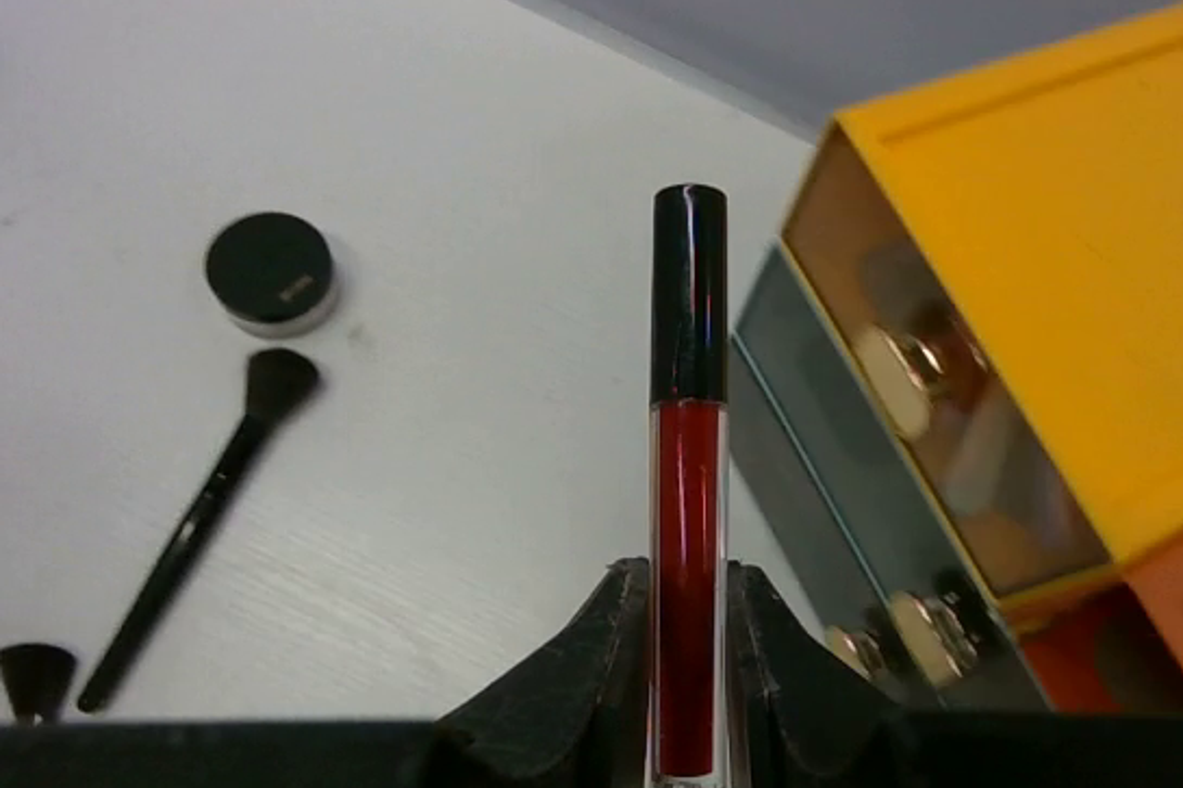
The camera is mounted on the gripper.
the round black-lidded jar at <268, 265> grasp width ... 6 cm
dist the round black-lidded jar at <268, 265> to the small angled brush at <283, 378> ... 6 cm
